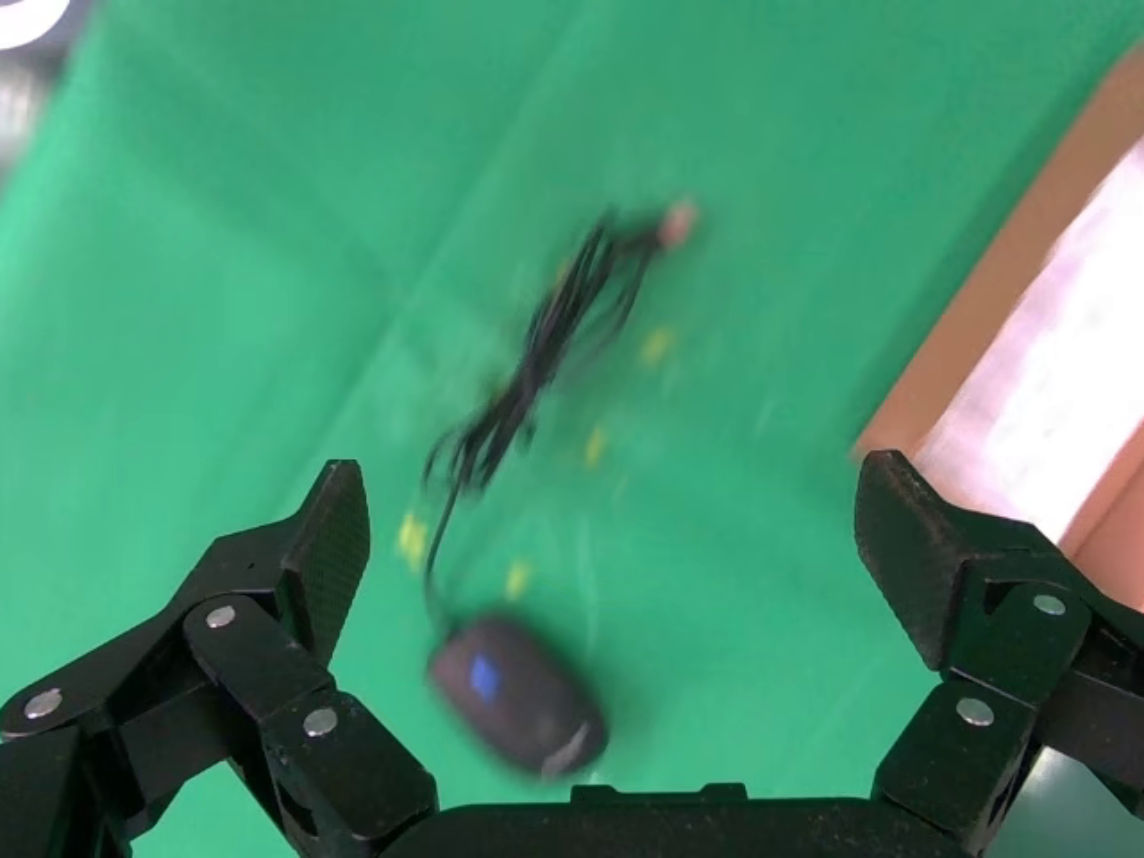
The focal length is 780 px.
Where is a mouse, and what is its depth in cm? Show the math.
Position in the image: (512, 696)
Edges: (454, 632), (586, 764)
Size in pixels = √((586 − 454)² + (764 − 632)²) = 187 px
True size ≈ 9.6 cm
Depth = focal length × true size ÷ size in pixels = 780 × 9.6 ÷ 187 = 40.0 cm
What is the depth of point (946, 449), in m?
0.41
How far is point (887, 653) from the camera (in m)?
0.44
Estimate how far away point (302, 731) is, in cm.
8.0
